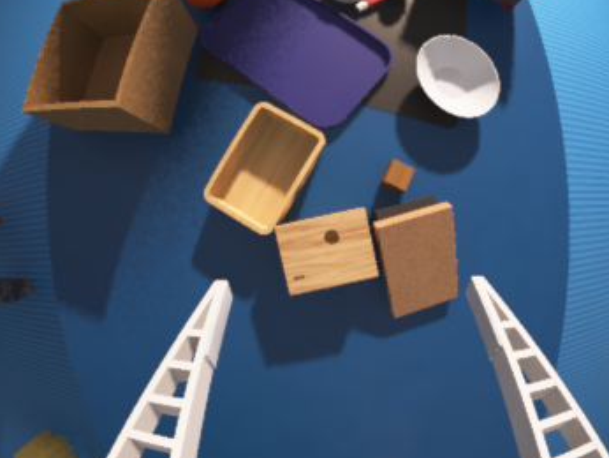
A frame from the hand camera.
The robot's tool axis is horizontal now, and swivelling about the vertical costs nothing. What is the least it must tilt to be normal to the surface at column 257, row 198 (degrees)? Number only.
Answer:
90
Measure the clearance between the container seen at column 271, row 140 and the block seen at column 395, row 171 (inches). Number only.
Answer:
3.2
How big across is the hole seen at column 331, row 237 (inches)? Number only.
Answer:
0.7
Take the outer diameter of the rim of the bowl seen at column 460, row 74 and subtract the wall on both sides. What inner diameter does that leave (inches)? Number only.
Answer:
4.7
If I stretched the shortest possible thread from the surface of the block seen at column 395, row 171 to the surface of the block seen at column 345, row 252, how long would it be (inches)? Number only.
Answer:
1.6
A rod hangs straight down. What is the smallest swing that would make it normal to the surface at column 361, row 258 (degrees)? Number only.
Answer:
0
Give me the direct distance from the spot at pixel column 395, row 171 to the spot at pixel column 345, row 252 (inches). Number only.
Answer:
4.5
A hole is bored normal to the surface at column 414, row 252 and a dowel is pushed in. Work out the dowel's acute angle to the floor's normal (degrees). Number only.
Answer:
20
